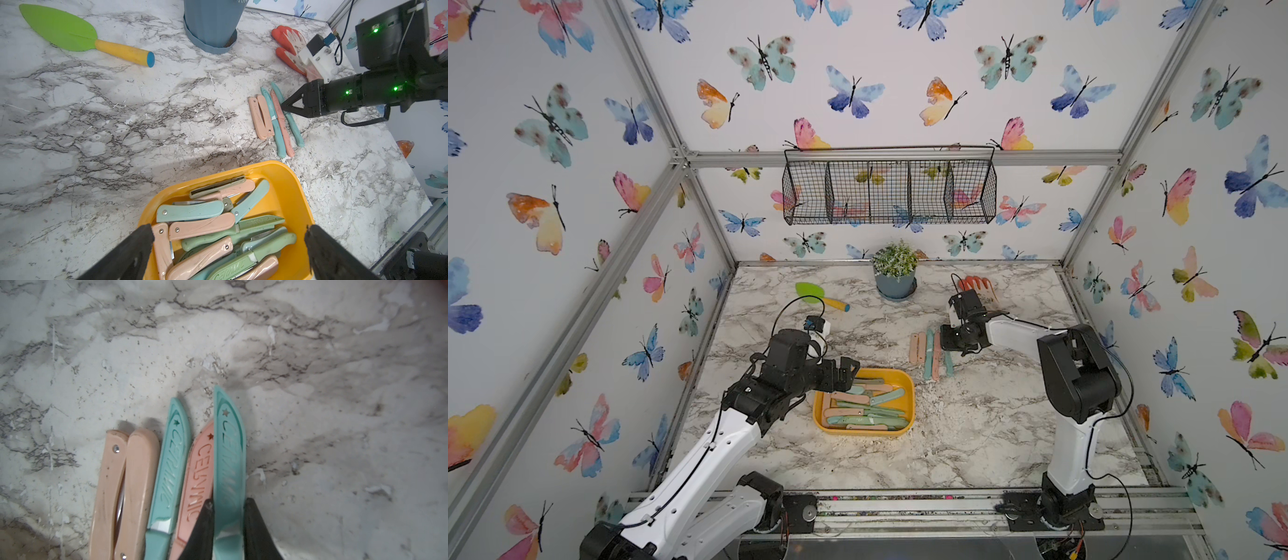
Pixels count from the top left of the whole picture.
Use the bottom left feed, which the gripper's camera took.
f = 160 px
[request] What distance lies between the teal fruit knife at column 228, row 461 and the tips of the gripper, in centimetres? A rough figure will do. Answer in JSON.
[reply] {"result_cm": 3}
